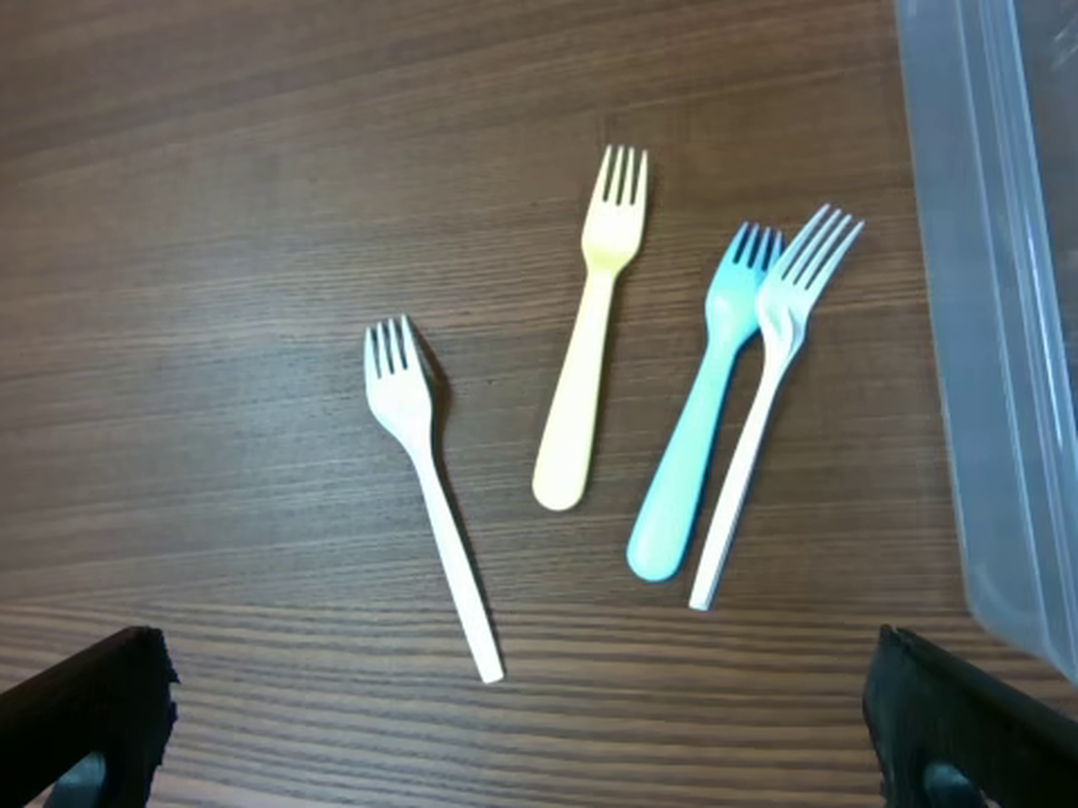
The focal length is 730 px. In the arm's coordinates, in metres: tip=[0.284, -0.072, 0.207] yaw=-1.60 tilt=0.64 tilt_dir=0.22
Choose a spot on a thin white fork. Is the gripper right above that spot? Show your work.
Thin white fork: pixel (398, 393)
Where the gripper would land: (613, 569)
Gap right in the image ≈ -0.093 m
Gap up in the image ≈ 0.075 m
Image right, in the arm's axes = (cos(yaw), sin(yaw)) = (cos(-1.60), sin(-1.60)) = (-0.029, -1.000)
Image up, in the arm's axes = (-sin(yaw), cos(yaw)) = (1.000, -0.029)
Move = gap right · image right + gap up · image up = -0.093 · (-0.029, -1.000) + 0.075 · (1.000, -0.029) = (0.078, 0.091) m
Goal = tip + move = (0.284, -0.072) + (0.078, 0.091) = (0.362, 0.019) m
Distance to move = √(0.078² + 0.091²) = 0.120 m
Lined up (within 0.02 m)? 0.120 ≥ 0.02, so no
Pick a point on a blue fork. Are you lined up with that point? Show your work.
Blue fork: pixel (672, 497)
Where the gripper would land: (613, 569)
Gap right in the image ≈ 0.024 m
Gap up in the image ≈ 0.031 m
Image right, in the arm's axes = (cos(yaw), sin(yaw)) = (cos(-1.60), sin(-1.60)) = (-0.029, -1.000)
Image up, in the arm's axes = (-sin(yaw), cos(yaw)) = (1.000, -0.029)
Move = gap right · image right + gap up · image up = 0.024 · (-0.029, -1.000) + 0.031 · (1.000, -0.029) = (0.030, -0.025) m
Goal = tip + move = (0.284, -0.072) + (0.030, -0.025) = (0.314, -0.097) m
Distance to move = √(0.030² + (-0.025)²) = 0.039 m
Lined up (within 0.02 m)? 0.039 ≥ 0.02, so no
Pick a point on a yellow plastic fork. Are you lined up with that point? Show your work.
Yellow plastic fork: pixel (614, 227)
Where the gripper would land: (613, 569)
Gap right in the image ≈ 0.003 m
Gap up in the image ≈ 0.149 m
Image right, in the arm's axes = (cos(yaw), sin(yaw)) = (cos(-1.60), sin(-1.60)) = (-0.029, -1.000)
Image up, in the arm's axes = (-sin(yaw), cos(yaw)) = (1.000, -0.029)
Move = gap right · image right + gap up · image up = 0.003 · (-0.029, -1.000) + 0.149 · (1.000, -0.029) = (0.149, -0.007) m
Goal = tip + move = (0.284, -0.072) + (0.149, -0.007) = (0.433, -0.079) m
Distance to move = √(0.149² + (-0.007)²) = 0.149 m
Lined up (within 0.02 m)? 0.149 ≥ 0.02, so no
